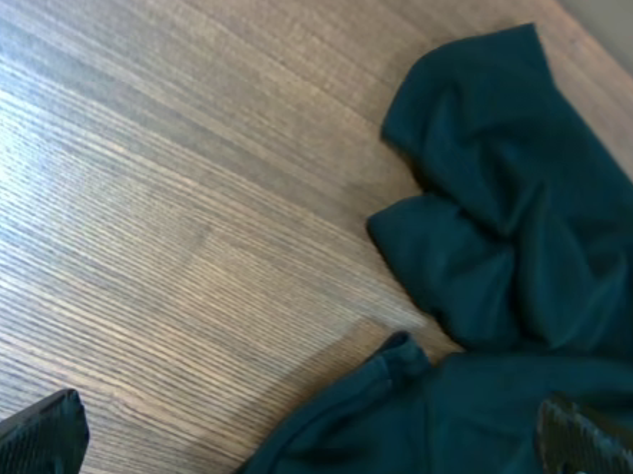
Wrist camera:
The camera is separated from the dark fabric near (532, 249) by 280 millimeters.
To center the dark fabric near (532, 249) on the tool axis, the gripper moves 132 millimeters right and 52 millimeters down.
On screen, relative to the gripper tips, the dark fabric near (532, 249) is higher.
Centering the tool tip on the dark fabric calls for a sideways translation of 132 millimeters right.
